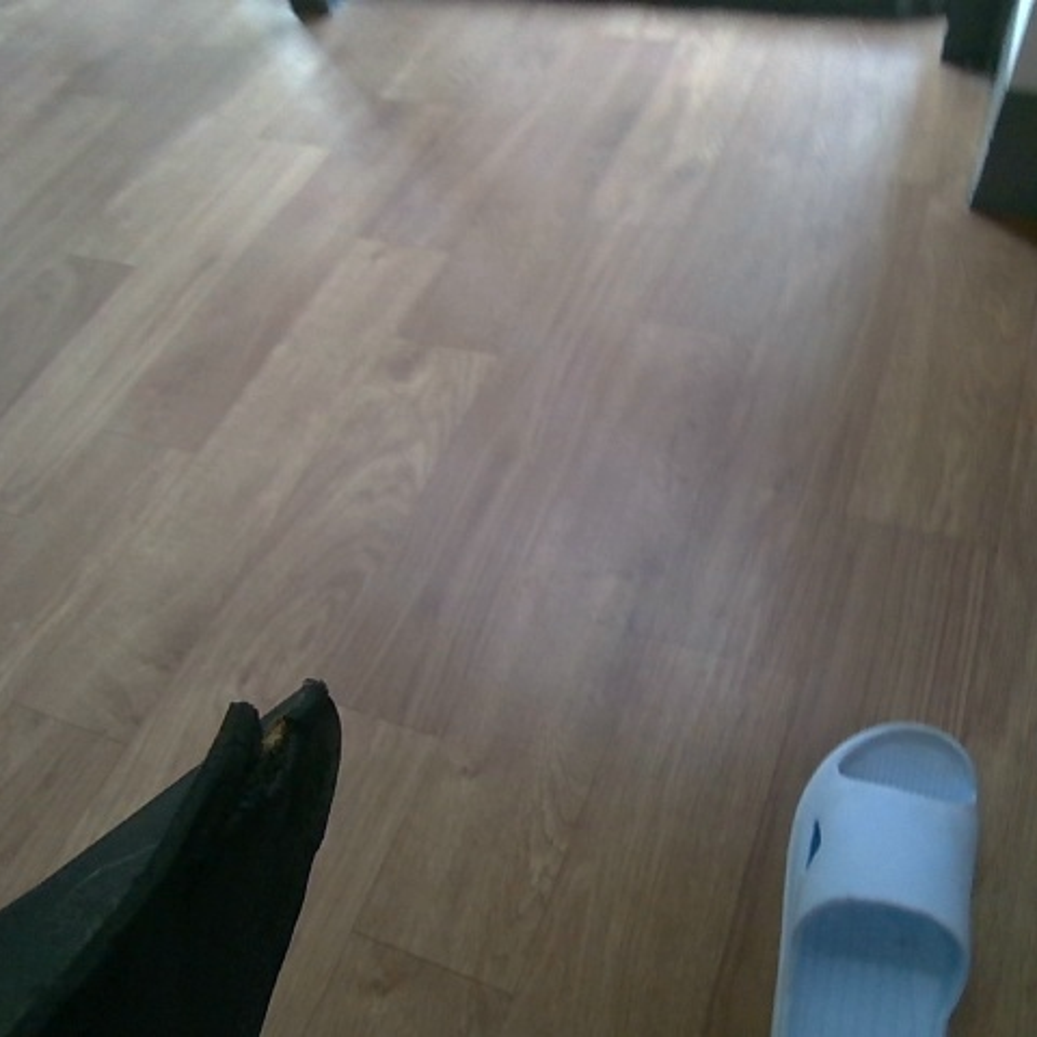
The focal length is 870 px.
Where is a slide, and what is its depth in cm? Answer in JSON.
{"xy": [886, 876], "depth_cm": 39.8}
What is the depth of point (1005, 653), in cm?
52.8
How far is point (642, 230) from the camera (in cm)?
76.2
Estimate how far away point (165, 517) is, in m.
0.692
